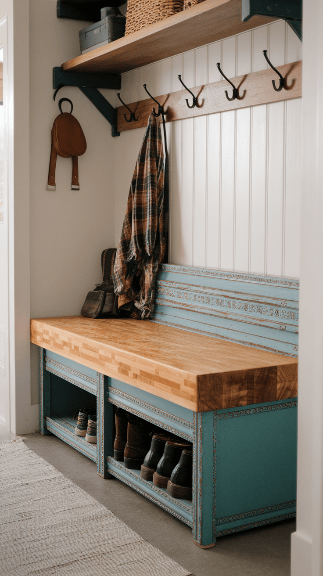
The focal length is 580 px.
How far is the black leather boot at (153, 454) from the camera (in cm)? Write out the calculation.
Edges: (163, 433), (143, 478)
Real size ≈ 21.5 cm
Size in pixels = sqrt((163 - 143)^2 + (478 - 433)^2) = 49 px
Distance = focal length * real size / size in pixels = 580 * 21.5 / 49 = 254.5 cm
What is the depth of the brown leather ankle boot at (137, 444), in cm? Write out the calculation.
Edges: (139, 418), (134, 469)
Real size ≈ 23.3 cm
Size in pixels = sqrt((139 - 134)^2 + (469 - 418)^2) = 51 px
Distance = focal length * real size / size in pixels = 580 * 23.3 / 51 = 265.0 cm
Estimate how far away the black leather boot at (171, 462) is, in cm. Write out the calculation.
Edges: (182, 440), (153, 484)
Real size ≈ 21.7 cm
Size in pixels = sqrt((182 - 153)^2 + (484 - 440)^2) = 53 px
Distance = focal length * real size / size in pixels = 580 * 21.7 / 53 = 237.5 cm
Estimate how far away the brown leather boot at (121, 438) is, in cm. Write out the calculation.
Edges: (121, 409), (119, 461)
Real size ≈ 24.6 cm
Size in pixels = sqrt((121 - 119)^2 + (461 - 409)^2) = 52 px
Distance = focal length * real size / size in pixels = 580 * 24.6 / 52 = 274.4 cm
